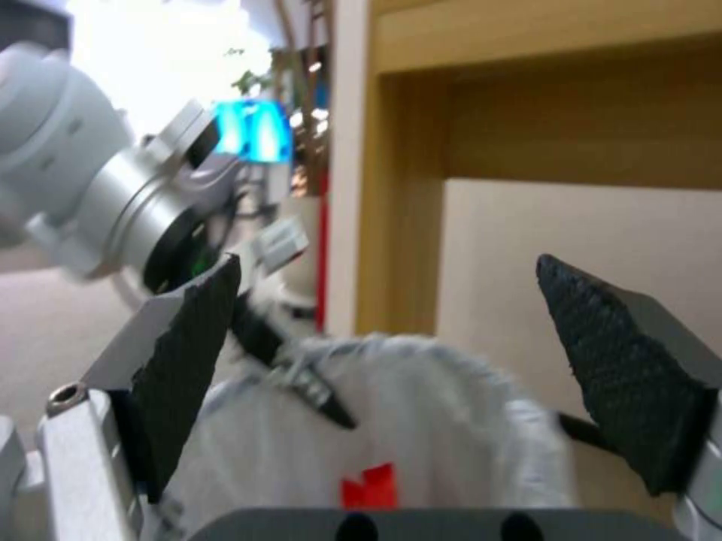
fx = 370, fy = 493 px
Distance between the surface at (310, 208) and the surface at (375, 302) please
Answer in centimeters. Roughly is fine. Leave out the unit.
118

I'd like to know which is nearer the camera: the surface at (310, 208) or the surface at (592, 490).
surface at (592, 490)

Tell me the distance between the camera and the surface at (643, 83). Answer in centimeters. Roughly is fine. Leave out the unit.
70

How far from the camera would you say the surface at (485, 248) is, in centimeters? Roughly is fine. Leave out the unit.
118

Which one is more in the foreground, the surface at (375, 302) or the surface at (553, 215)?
surface at (375, 302)

